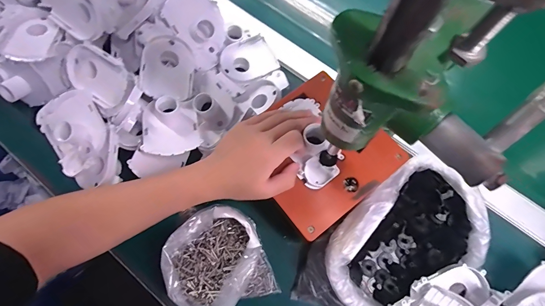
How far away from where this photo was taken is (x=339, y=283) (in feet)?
1.115

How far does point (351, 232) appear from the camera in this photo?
346 mm

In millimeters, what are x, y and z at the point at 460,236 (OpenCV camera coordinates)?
(225, 99, 374)

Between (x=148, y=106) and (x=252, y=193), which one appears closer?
(x=252, y=193)

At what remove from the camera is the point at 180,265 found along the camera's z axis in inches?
13.57

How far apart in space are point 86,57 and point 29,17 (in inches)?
4.45

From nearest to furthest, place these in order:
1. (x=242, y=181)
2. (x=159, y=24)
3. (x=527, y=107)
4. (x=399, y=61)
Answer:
(x=399, y=61)
(x=527, y=107)
(x=242, y=181)
(x=159, y=24)

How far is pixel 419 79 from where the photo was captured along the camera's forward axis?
168 mm

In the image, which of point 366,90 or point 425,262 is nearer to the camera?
point 366,90

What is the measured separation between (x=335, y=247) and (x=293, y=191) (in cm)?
7.7

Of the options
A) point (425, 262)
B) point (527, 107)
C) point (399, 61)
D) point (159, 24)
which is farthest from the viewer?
point (159, 24)

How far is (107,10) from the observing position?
1.217 feet

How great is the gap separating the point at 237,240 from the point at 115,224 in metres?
0.131

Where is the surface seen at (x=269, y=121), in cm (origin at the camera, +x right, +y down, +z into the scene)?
(-0.4, -3.5, 34.3)

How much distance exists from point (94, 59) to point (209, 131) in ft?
0.566

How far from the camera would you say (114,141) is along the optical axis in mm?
395

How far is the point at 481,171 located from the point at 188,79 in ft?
1.106

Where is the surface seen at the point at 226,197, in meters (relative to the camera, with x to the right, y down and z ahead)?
(-0.050, 0.048, 0.339)

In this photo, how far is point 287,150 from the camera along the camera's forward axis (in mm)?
321

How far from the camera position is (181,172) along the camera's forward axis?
1.132 ft

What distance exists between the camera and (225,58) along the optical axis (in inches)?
17.55

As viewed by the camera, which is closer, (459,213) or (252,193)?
(252,193)

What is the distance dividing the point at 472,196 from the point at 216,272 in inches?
11.81
